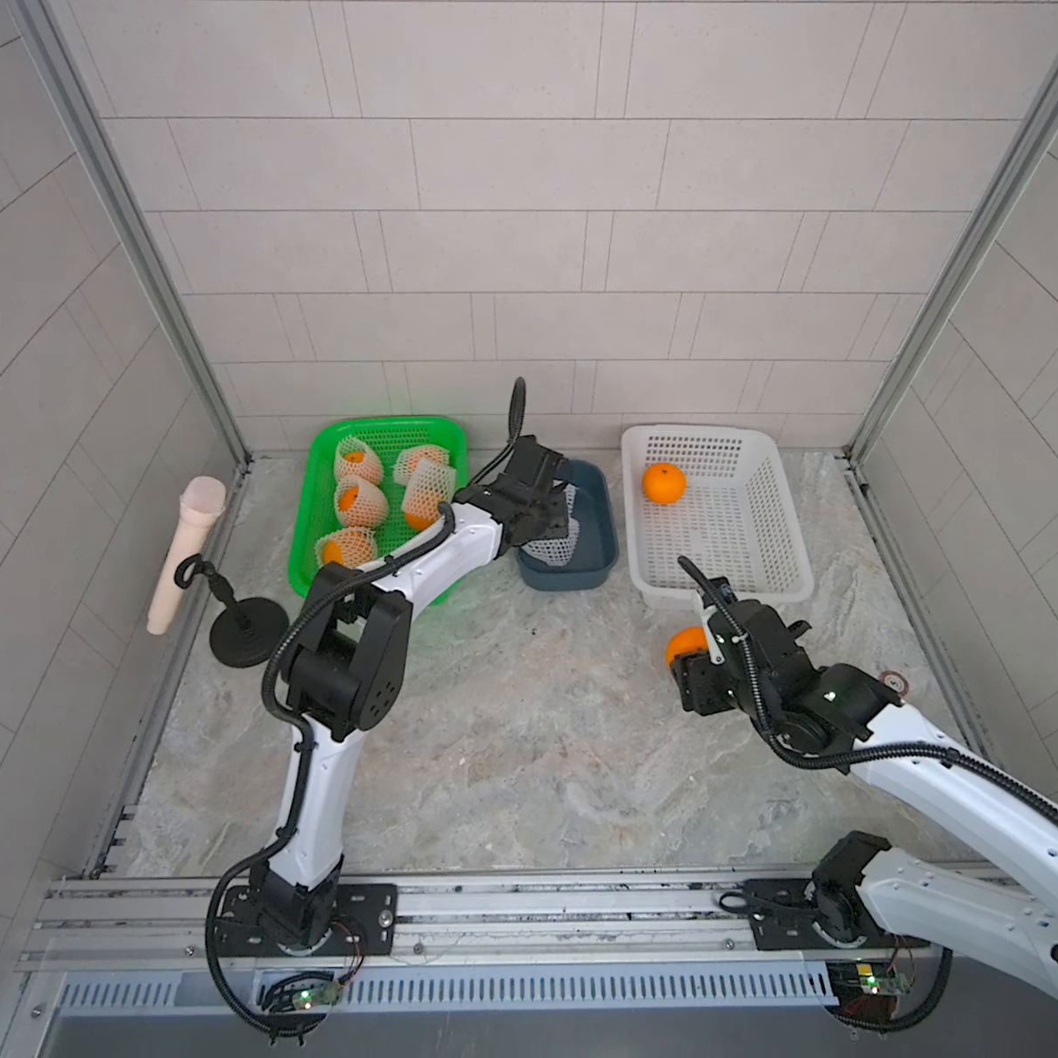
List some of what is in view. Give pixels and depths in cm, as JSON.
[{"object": "orange front right", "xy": [664, 483], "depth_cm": 112.2}, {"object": "beige microphone", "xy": [202, 498], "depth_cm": 76.3}]
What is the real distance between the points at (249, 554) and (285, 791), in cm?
55.3
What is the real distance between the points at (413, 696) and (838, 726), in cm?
56.9
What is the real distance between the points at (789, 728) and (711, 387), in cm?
72.7
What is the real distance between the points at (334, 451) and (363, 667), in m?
0.645
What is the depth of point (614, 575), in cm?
105.4
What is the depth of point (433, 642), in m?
0.976
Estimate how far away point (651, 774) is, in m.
0.854
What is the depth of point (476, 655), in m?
0.962
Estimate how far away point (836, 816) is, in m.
0.822
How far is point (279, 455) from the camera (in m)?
1.236
